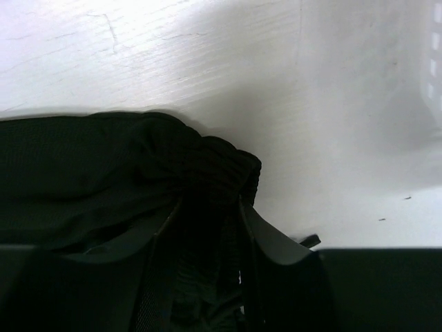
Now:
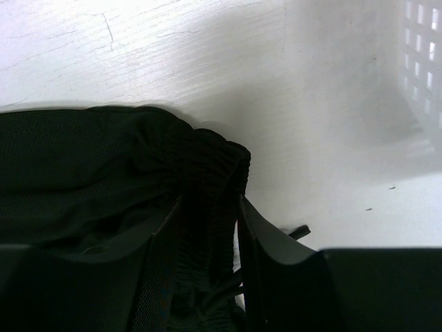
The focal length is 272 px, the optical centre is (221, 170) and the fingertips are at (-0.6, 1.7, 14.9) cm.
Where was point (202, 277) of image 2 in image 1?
[209, 289]
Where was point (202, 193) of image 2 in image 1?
[208, 203]
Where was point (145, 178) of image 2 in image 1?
[149, 186]
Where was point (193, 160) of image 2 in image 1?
[200, 168]
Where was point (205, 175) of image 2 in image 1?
[213, 184]
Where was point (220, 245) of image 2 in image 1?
[228, 254]
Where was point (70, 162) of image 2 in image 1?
[71, 170]
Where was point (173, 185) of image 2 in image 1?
[179, 194]
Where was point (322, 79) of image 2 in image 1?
[337, 85]
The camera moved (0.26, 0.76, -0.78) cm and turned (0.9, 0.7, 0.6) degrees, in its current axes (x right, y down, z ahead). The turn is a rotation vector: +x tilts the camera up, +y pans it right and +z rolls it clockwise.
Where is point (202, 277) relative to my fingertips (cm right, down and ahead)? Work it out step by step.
Same point in image 1: (209, 289)
Lens distortion: small
With the camera's turn undone = (209, 289) rotated by (-0.9, -0.7, -0.6) degrees = (207, 294)
Parallax in y = 294 - 277 = 17 px
Pixels from centre = 294 - 170 = 124 px
Depth = (focal length * move down - pixels from centre * move ahead) / parallax = (272 * 0.76 - 124 * (-0.78)) / 17 = (206.72 - (-96.72)) / 17 = 303.44 / 17 = 17.8 cm
Right of the camera = (x - centre x) * depth / focal length = (202 - 221) * 17.8 / 272 = -1.2 cm
Down from the camera = (y - centre y) * depth / focal length = (277 - 170) * 17.8 / 272 = 7.0 cm
Offset = (right, down, depth) - fingertips = (-1.2, 7.0, 17.8) - (-0.6, 1.7, 14.9) = (-0.6, 5.3, 2.9) cm
Between the fingers? no
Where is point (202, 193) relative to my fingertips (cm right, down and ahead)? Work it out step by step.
Same point in image 1: (208, 203)
Lens distortion: small
With the camera's turn undone = (208, 203) rotated by (-0.9, -0.7, -0.6) degrees = (205, 208)
Parallax in y = 208 - 193 = 15 px
Pixels from centre = 208 - 170 = 38 px
Depth = (focal length * move down - pixels from centre * move ahead) / parallax = (272 * 0.76 - 38 * (-0.78)) / 15 = (206.72 - (-29.64)) / 15 = 236.36 / 15 = 15.8 cm
Right of the camera = (x - centre x) * depth / focal length = (202 - 221) * 15.8 / 272 = -1.1 cm
Down from the camera = (y - centre y) * depth / focal length = (193 - 170) * 15.8 / 272 = 1.3 cm
Offset = (right, down, depth) - fingertips = (-1.1, 1.3, 15.8) - (-0.6, 1.7, 14.9) = (-0.5, -0.4, 0.9) cm
Between the fingers? maybe
